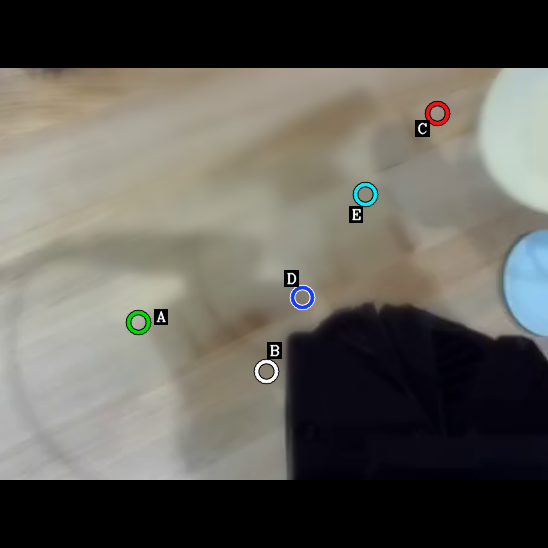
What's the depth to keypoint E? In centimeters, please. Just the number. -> 43.3
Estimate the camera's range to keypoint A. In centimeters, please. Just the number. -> 37.8
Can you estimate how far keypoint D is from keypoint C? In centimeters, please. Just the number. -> 23.9
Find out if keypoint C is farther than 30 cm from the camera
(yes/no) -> yes
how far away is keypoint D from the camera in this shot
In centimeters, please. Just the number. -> 41.3
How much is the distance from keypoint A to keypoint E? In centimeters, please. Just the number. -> 24.5
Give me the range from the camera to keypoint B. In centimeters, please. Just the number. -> 40.2
